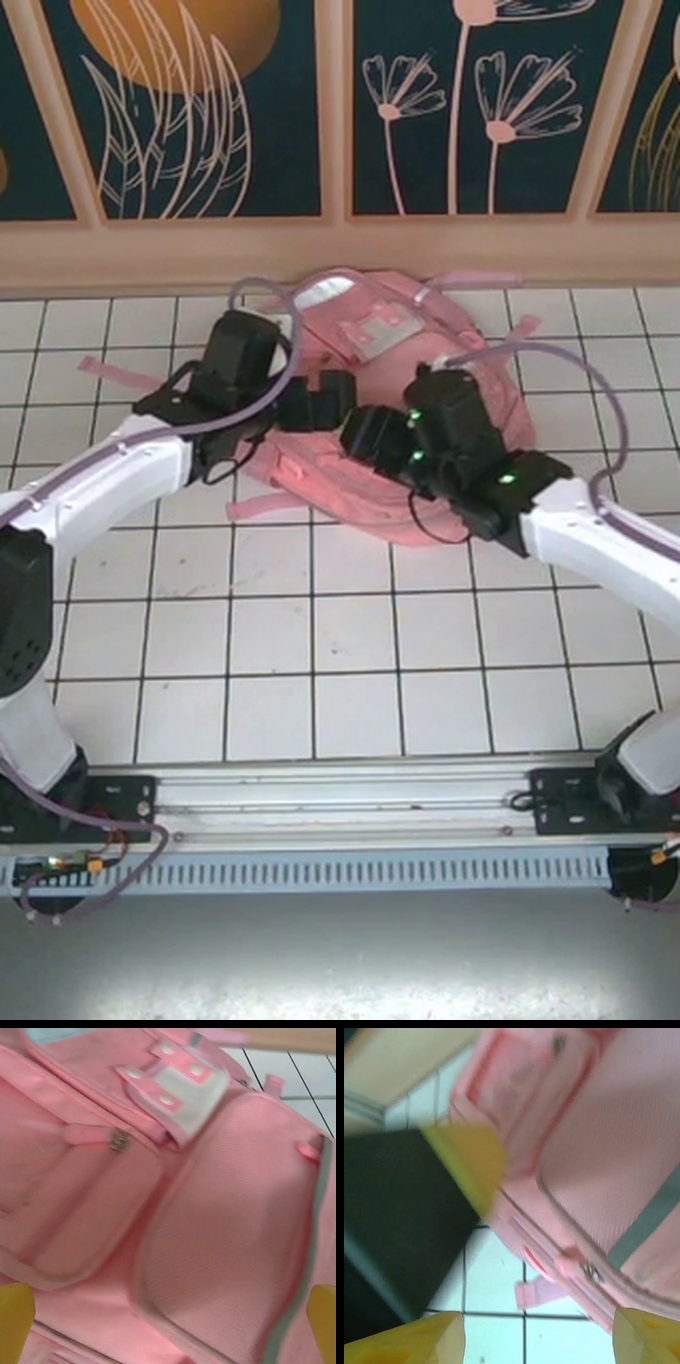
The z-distance from the camera to the backpack at pixel (661,1132) is 6.0 in.
The distance from the camera to the point at (536,1168) is 8.3 in.
The camera's distance to the point at (437,1247) comes out to 3.4 in.
